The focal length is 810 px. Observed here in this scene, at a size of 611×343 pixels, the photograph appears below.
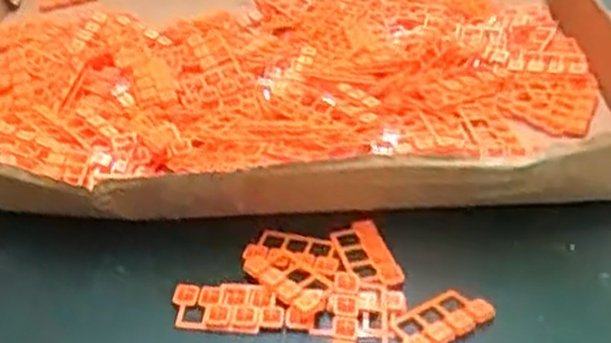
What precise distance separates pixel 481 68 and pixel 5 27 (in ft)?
1.28

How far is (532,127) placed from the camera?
0.54m

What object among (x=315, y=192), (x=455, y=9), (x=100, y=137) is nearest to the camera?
(x=315, y=192)

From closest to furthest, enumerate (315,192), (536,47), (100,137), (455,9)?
(315,192) < (100,137) < (536,47) < (455,9)

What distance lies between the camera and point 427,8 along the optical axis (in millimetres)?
655

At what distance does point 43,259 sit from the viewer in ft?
1.52

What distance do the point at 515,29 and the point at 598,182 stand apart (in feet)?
0.62

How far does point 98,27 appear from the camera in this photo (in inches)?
25.53

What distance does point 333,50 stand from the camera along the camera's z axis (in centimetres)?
62.7

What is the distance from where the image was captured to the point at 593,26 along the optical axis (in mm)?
563

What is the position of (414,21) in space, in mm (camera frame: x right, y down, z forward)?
(86, -119, 649)

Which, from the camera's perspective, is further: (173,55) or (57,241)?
(173,55)

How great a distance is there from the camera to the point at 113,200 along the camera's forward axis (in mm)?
448

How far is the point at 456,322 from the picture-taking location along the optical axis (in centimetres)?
41.4

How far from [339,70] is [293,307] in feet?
0.73

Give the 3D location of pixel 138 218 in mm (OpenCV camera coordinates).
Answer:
(-98, 28, 467)

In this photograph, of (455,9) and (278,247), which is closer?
(278,247)

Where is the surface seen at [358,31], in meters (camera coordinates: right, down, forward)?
(0.041, -0.110, 0.638)

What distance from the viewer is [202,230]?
477 millimetres

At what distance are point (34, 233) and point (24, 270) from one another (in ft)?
0.08

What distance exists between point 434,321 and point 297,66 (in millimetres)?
256

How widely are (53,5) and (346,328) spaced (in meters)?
0.45
